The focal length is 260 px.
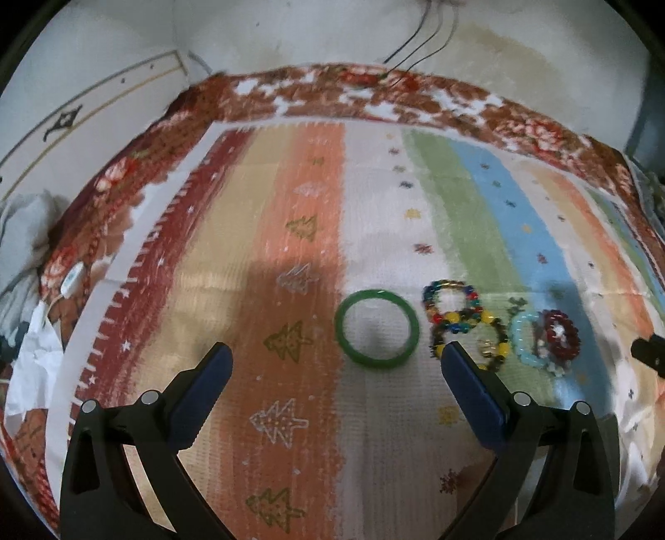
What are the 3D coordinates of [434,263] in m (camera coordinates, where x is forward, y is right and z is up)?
(0.265, 0.107, 0.012)

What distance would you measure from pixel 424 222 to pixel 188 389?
30.1 cm

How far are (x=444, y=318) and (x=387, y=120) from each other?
490 mm

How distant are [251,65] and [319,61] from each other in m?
0.269

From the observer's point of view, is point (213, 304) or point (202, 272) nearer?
point (213, 304)

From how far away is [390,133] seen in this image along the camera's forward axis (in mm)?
462

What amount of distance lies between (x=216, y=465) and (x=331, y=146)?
0.470 m

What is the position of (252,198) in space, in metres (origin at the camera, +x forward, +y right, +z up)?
(0.321, -0.113, 0.102)

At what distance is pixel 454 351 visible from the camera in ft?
0.320

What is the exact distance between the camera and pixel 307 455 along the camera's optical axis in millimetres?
145

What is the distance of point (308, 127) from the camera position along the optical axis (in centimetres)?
46.5

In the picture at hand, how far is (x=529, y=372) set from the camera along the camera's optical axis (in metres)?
0.187

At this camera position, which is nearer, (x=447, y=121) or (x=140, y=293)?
(x=140, y=293)

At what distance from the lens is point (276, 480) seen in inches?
5.15

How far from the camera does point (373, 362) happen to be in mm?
198

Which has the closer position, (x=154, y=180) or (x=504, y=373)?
(x=504, y=373)

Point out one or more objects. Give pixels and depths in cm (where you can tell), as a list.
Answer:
- bangle [377, 329]
- mat [233, 249]: 26.7 cm
- small rainbow bracelet [451, 297]
- floral blanket [374, 94]: 60.4 cm
- yellow-and-dark bracelet [472, 339]
- pale blue bracelet [525, 342]

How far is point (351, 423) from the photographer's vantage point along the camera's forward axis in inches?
6.46
